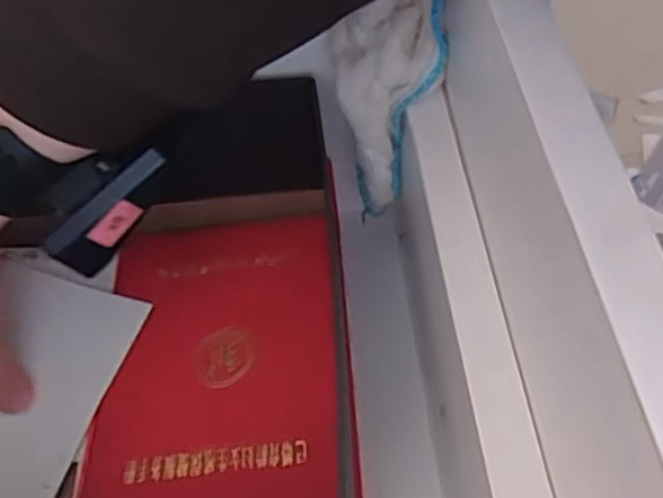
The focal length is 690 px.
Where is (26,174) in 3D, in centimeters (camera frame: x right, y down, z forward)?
(-11.8, -3.0, 27.9)

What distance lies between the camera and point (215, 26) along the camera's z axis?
0.243 m

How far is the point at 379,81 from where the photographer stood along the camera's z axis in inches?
11.70

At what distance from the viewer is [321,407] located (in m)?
0.359

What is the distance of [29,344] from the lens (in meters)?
0.381

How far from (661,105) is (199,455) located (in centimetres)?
86.6

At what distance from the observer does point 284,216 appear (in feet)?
1.406

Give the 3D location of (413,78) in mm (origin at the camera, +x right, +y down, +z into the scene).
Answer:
(35, -74, 291)

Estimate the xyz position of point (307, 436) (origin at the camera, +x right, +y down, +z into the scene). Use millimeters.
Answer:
(-11, 91, 352)

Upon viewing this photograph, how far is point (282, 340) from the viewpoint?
15.01 inches

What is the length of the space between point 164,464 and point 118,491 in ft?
0.073

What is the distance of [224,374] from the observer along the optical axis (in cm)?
37.2

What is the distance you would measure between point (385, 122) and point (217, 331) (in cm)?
15.2

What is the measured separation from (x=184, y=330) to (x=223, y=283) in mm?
34

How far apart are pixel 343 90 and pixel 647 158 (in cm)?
73.1

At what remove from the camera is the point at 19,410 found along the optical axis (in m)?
0.369

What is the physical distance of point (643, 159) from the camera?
2.972 feet
